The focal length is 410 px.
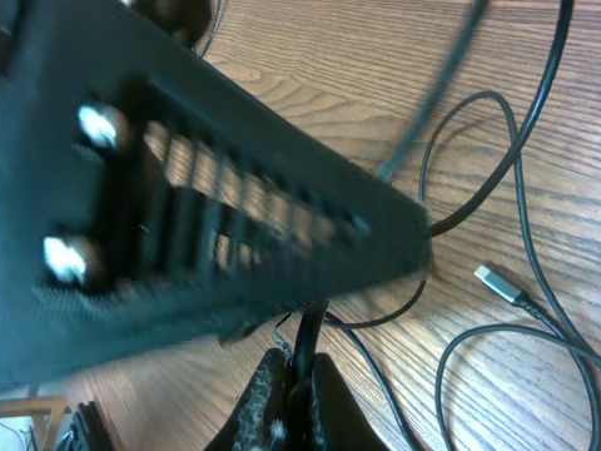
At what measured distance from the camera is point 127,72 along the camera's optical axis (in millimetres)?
67

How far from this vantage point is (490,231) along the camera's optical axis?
0.25 meters

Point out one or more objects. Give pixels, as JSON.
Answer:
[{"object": "black cord", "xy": [301, 338]}]

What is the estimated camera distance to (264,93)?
424 mm

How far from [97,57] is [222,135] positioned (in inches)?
0.91

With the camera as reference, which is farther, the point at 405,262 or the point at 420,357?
the point at 420,357

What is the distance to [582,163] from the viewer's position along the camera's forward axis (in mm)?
224

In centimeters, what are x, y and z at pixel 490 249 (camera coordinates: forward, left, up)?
(25.0, -11.8, -1.5)

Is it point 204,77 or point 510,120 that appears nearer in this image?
point 204,77

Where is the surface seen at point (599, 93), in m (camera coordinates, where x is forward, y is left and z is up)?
(0.224, -0.169, 0.075)

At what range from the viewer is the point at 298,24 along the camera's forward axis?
40.8cm

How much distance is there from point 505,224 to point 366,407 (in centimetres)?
15.8

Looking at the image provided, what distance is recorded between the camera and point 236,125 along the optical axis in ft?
0.24

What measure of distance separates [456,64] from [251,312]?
0.28 meters

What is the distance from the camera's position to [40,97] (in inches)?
2.40

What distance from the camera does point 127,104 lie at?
0.07 m

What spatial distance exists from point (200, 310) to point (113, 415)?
1.832ft

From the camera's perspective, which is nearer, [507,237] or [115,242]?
[115,242]
